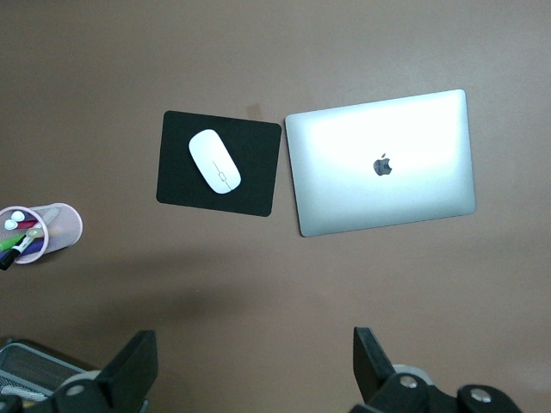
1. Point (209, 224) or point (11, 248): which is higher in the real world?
Point (11, 248).
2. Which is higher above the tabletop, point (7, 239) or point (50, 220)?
Point (7, 239).
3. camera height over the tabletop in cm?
58.1 cm.
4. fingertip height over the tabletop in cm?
42.4 cm.
